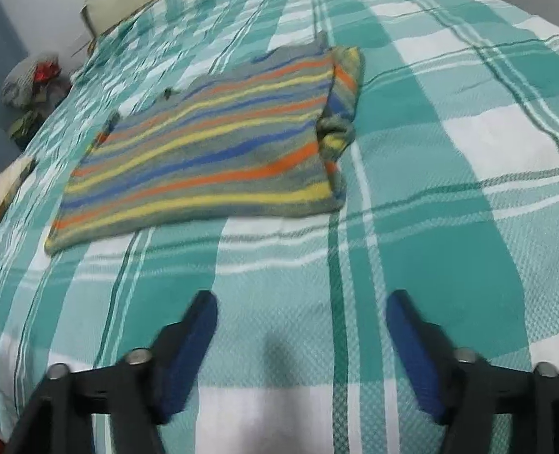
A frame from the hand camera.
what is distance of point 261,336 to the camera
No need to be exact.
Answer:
15 cm.
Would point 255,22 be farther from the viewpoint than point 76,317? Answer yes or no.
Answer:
Yes.
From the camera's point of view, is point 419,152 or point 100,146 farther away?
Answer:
Point 100,146.
